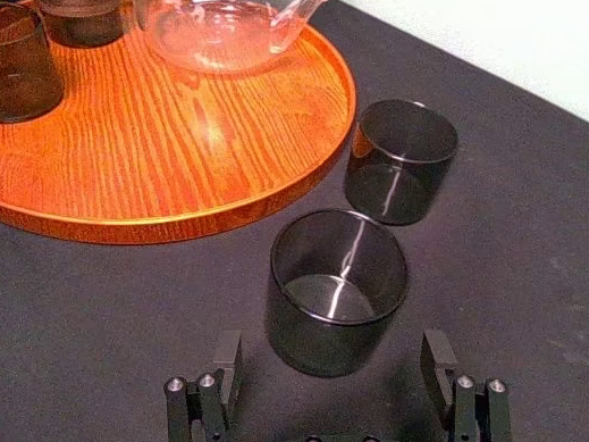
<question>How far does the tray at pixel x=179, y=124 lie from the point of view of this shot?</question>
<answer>34.7 cm</answer>
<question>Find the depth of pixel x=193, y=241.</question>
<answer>27.6 cm</answer>
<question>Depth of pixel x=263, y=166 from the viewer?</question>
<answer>32.3 cm</answer>
